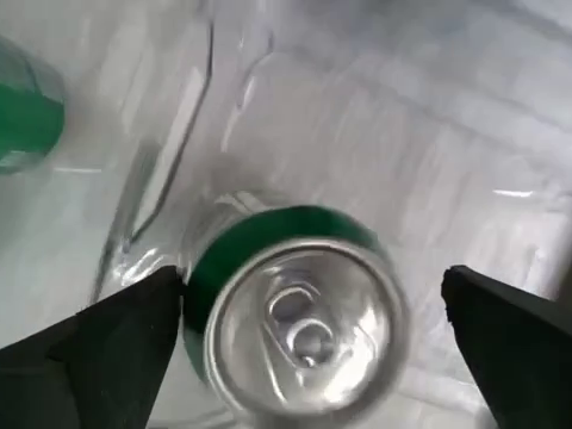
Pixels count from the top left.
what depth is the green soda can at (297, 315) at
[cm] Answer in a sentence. The range from the camera to the green soda can at (297, 315) is 11.2 cm.
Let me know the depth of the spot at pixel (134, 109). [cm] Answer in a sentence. The spot at pixel (134, 109) appears at a camera distance of 21.7 cm.
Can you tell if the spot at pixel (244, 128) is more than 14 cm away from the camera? Yes
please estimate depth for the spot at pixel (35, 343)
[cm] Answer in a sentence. The image puts the spot at pixel (35, 343) at a depth of 6.3 cm.
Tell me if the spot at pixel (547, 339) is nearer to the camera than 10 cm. Yes
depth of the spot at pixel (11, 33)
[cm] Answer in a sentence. The spot at pixel (11, 33) sits 20.3 cm from the camera.
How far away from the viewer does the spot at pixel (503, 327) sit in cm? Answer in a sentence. The depth of the spot at pixel (503, 327) is 8.2 cm.
